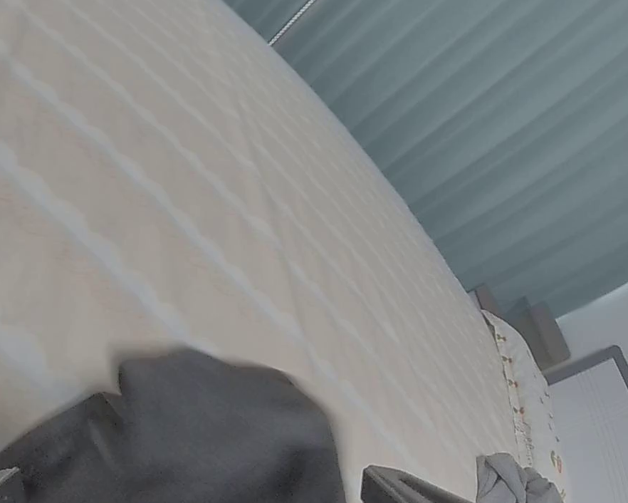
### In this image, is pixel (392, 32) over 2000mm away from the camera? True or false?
False

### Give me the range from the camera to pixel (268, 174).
About 420mm

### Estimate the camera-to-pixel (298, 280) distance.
About 344mm

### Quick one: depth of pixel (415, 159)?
About 1404mm

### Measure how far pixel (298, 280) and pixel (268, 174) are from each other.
About 141mm

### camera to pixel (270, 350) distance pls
About 256mm

